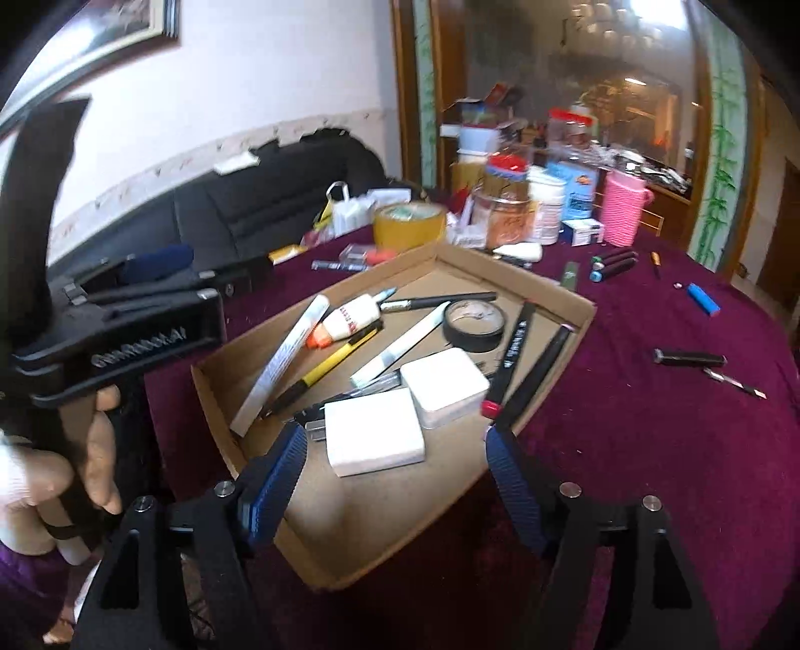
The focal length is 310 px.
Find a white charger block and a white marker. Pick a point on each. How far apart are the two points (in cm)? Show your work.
White charger block: at (373, 432), depth ~ 17.6 cm
White marker: at (431, 321), depth ~ 27.8 cm
Offset across the image ~ 8.6 cm
Depth offset = 27.8 - 17.6 = 10.2 cm
Total distance = sqrt(offset across the image**2 + depth offset**2) = sqrt(8.6**2 + 10.2**2) = 13.3 cm
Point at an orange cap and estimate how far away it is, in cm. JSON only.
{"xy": [320, 339], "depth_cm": 27.0}
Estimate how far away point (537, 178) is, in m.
0.385
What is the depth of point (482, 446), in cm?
19.2
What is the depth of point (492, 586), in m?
0.127
